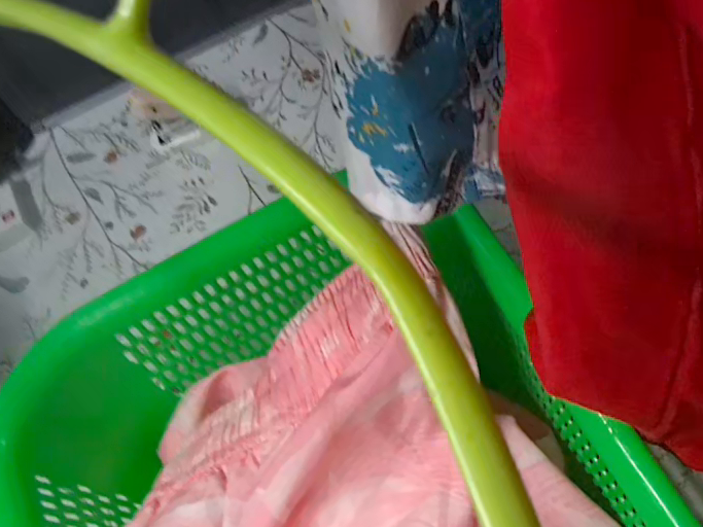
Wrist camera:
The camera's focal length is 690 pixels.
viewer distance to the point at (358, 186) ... 11.6 inches
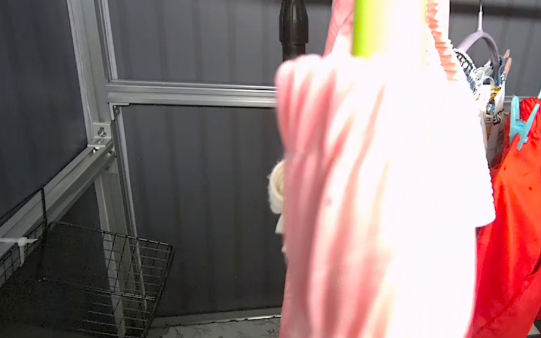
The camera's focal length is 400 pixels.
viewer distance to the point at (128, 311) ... 36.7 inches
